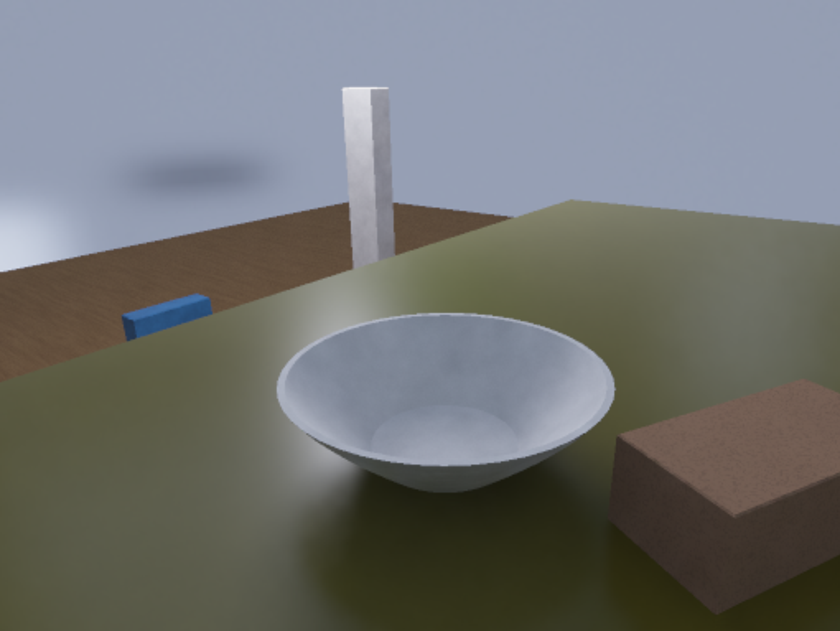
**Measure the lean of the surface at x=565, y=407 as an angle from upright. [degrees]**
around 44 deg

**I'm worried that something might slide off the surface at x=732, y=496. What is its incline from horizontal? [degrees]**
around 0 deg

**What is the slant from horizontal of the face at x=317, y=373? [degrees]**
around 49 deg

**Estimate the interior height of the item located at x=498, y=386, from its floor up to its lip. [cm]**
around 4.4 cm

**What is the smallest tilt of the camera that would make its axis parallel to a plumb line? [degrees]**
around 69 deg

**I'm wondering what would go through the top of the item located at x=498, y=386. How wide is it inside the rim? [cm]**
around 16.5 cm

